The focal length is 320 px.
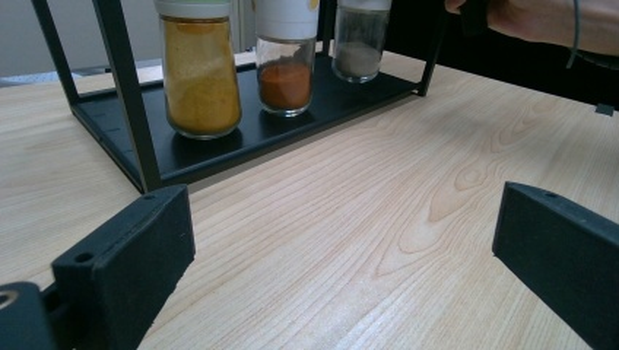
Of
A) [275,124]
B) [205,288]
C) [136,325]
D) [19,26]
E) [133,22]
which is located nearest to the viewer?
[136,325]

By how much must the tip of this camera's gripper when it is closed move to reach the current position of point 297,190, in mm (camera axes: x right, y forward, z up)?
(-20, 157, -5)

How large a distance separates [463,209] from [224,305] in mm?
202

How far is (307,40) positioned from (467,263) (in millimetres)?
251

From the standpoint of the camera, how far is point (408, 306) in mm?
186

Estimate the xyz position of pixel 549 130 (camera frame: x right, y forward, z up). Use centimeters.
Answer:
(31.2, 40.9, 5.9)

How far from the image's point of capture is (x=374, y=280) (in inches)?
7.86

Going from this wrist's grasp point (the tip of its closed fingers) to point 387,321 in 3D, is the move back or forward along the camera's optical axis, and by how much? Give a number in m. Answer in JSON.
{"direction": "forward", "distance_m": 0.063}

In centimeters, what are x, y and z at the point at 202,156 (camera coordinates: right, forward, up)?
(-9.5, 28.0, 1.7)

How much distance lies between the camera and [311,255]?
0.21 metres

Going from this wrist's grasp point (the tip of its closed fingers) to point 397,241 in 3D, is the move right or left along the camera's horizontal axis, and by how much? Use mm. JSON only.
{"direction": "right", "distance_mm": 54}

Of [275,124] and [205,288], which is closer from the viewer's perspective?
[205,288]

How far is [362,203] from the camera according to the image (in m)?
0.26

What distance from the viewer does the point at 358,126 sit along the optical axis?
0.38 m

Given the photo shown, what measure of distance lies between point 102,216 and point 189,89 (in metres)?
0.12

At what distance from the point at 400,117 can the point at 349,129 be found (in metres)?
0.08

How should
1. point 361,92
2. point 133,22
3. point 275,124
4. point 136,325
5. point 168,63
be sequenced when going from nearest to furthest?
point 136,325 → point 168,63 → point 275,124 → point 361,92 → point 133,22

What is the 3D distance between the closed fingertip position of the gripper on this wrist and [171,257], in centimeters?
5.7

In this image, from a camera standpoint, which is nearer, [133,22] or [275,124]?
[275,124]

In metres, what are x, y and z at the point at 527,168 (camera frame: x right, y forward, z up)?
(0.227, 0.327, 0.007)

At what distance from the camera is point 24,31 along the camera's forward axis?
1.16 metres

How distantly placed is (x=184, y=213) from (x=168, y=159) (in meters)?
0.20

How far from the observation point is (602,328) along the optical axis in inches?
2.63

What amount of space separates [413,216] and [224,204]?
151mm

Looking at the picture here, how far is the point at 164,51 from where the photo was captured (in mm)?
263

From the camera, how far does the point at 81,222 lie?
0.22 meters
